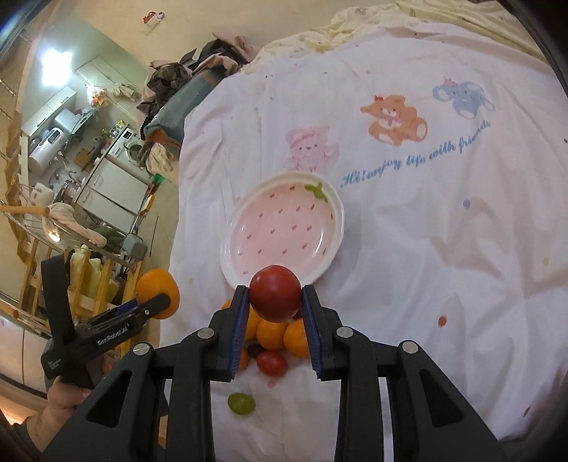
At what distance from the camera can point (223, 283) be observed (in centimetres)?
32.8

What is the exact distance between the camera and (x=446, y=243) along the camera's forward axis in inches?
7.27

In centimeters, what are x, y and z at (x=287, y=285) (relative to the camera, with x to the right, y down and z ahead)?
(0.7, 2.6, 11.8)

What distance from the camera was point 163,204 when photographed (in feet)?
6.382

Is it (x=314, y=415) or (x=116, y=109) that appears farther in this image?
(x=116, y=109)

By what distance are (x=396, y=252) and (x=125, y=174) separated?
9.558ft

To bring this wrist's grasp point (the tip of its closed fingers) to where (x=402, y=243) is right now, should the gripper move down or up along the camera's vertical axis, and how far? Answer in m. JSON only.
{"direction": "up", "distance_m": 0.030}

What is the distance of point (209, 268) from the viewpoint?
0.355 m

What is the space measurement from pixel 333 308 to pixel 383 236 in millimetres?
97

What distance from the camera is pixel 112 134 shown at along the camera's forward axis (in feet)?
6.918

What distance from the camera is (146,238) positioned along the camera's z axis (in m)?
1.859

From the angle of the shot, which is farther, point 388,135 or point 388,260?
point 388,135

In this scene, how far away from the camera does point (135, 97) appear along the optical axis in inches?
84.58

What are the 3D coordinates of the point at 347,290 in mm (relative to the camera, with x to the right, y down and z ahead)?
(79, 59, 226)

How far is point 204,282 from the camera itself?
344 mm

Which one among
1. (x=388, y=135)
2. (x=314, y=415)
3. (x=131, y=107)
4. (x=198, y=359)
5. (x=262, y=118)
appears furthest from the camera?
(x=131, y=107)

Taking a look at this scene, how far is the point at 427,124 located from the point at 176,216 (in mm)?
1739

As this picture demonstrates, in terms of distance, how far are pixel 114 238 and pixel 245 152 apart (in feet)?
7.158

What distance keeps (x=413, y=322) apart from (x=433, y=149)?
9.13 inches

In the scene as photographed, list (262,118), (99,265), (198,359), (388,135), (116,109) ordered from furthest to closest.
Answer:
(116,109), (99,265), (262,118), (388,135), (198,359)

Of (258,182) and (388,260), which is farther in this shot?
(258,182)

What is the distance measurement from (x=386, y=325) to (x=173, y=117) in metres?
0.688

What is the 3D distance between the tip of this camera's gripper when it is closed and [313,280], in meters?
0.117

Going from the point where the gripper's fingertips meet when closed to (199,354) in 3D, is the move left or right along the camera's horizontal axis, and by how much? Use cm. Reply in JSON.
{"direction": "left", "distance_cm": 2.7}

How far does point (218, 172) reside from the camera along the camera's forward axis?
0.475 meters

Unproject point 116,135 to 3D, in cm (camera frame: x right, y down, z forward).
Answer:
(-214.9, -137.1, 213.8)

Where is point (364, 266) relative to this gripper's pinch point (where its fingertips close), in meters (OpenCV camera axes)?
(0.096, -0.004, 0.094)
